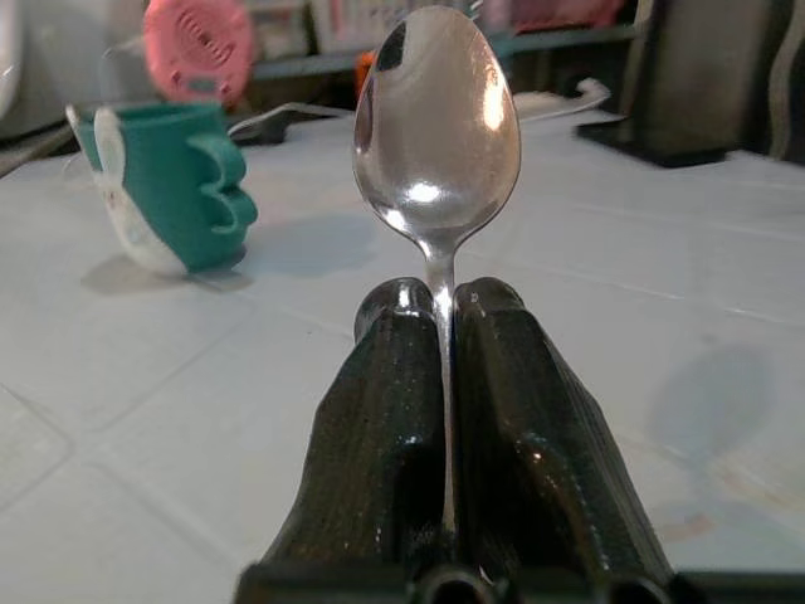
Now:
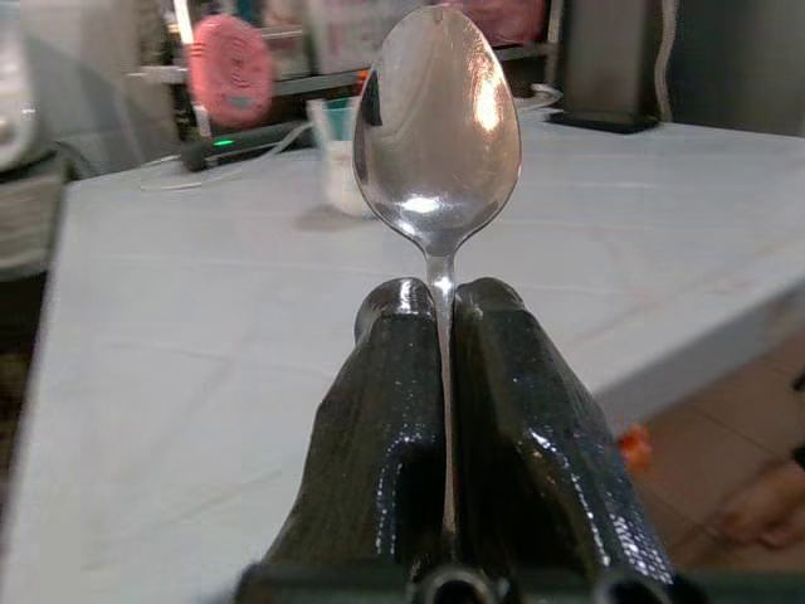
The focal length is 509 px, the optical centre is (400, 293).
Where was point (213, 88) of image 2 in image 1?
[166, 67]
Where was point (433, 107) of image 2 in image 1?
moved
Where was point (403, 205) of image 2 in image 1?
moved
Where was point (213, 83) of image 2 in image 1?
[166, 61]
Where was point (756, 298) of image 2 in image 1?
out of view
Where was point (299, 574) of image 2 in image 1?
on the gripper
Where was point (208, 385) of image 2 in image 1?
out of view
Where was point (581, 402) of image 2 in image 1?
on the gripper
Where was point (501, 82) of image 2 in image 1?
moved
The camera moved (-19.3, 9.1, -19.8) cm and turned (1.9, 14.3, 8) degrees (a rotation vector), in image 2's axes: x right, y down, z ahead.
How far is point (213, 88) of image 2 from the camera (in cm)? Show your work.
Match in image 1: (166, 67)
Lens distortion: small
Without the rotation = (166, 67) rotated by (-1.9, -14.3, -8) degrees = (-42, 99)
Shift in x = -42 - 213 = -255 px
Pixels from centre = -42 - 400 = -442 px
Depth = (focal length * move right - pixels from centre * move ahead) / shift = (509 * (-19.3) - (-442) * (-19.8)) / (-255) = (-9823.7 - 8751.6) / (-255) = -18575.3 / (-255) = 72.8 cm
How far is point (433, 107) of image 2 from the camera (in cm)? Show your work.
Match in image 1: it moved, so can't triangulate
Estimated depth ~ 11.5 cm
